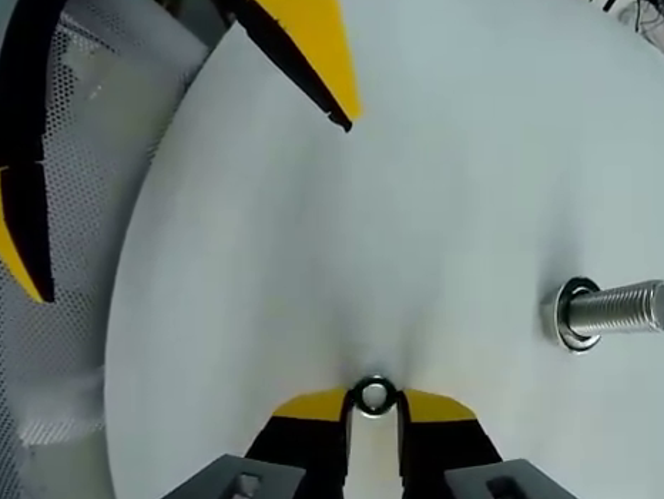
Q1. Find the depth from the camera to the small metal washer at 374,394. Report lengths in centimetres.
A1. About 11.5 cm.

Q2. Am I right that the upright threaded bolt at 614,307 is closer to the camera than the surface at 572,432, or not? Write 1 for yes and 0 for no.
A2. 1

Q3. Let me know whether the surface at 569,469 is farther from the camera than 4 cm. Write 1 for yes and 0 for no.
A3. 1

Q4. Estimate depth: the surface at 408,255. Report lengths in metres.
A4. About 0.128 m.

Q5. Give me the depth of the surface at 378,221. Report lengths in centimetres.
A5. About 13.3 cm.

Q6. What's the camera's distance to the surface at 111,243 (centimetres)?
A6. About 14.7 cm.

